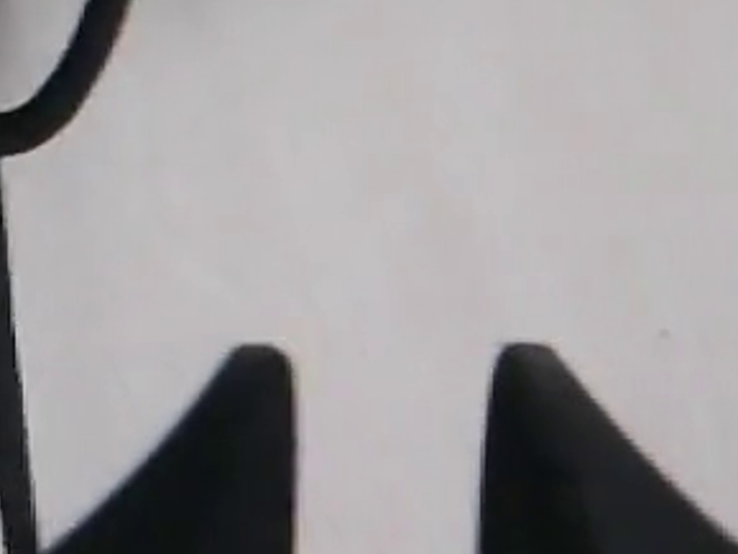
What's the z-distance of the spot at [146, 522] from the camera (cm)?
8.4 centimeters
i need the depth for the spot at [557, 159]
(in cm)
38.0 centimeters
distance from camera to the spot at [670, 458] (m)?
0.442 meters
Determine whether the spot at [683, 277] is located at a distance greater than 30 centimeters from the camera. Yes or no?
Yes
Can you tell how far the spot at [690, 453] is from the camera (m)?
0.451 meters
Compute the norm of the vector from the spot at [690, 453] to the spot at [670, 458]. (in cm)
1.3 centimeters
